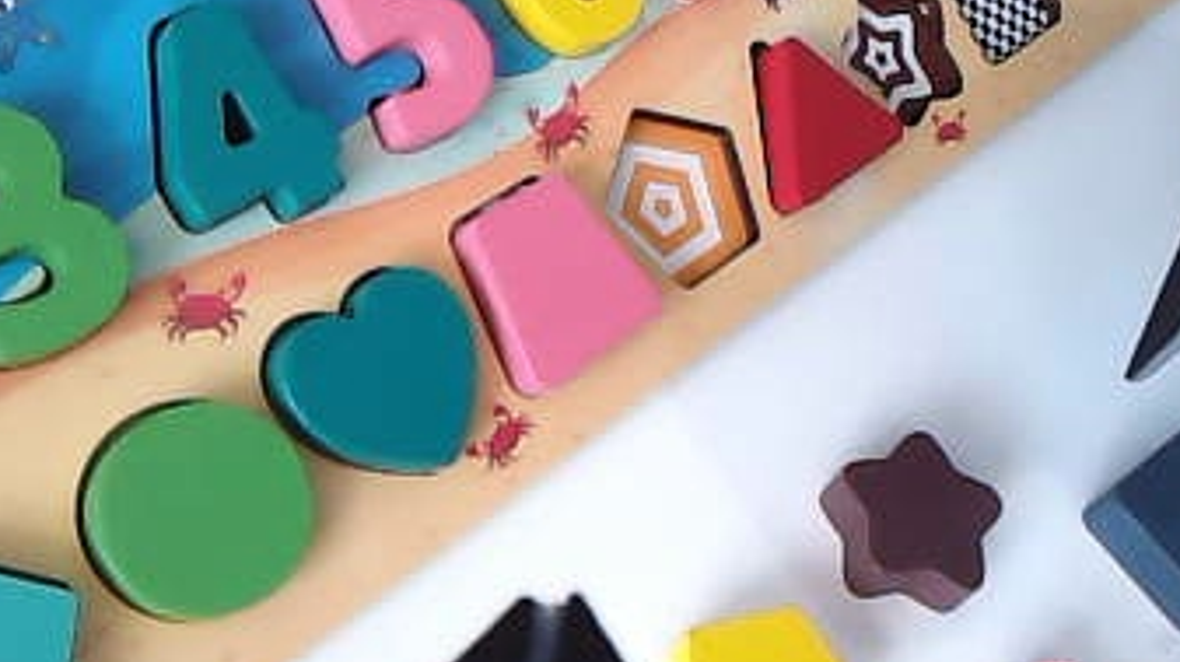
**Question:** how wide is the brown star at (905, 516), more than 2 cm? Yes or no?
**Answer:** yes

